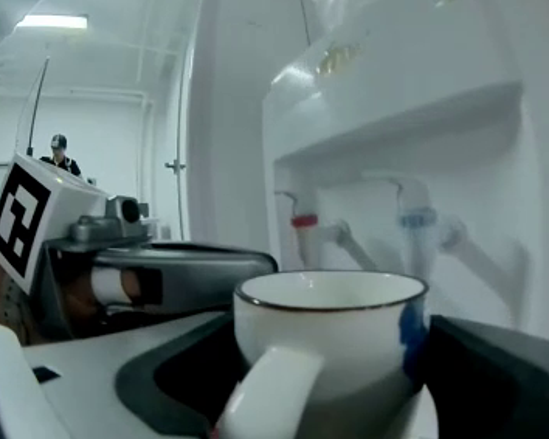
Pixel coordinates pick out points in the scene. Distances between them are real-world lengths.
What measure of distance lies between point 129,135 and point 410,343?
15.162 ft

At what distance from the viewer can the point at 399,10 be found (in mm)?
104

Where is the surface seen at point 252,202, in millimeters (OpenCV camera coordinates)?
(-69, -51, 716)

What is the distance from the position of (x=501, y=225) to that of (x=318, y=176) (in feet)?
0.578

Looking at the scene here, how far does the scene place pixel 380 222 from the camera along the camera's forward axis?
7.12 inches

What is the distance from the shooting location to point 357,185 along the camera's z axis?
19.8 cm

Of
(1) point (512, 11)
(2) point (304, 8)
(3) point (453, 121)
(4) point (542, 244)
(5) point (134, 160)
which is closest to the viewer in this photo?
(1) point (512, 11)

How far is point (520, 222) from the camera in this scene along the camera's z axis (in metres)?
0.088

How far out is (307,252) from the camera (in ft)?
0.665

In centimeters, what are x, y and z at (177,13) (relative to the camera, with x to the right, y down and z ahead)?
(-142.2, -259.5, 240.4)

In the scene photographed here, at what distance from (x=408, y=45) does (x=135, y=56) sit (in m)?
4.338

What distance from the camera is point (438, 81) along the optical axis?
9.5cm

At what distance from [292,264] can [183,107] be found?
2.137 feet

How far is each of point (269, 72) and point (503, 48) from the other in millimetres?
824

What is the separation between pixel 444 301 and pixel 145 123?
464.4cm

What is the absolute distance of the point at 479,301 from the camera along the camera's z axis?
114mm

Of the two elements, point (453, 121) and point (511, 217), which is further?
point (453, 121)

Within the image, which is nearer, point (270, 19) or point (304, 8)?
point (304, 8)

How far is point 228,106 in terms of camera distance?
2.277 feet

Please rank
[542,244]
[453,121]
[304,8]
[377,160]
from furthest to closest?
[304,8] → [377,160] → [453,121] → [542,244]

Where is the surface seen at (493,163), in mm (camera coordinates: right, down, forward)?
(129, -32, 98)

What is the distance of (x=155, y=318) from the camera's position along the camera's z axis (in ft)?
0.430
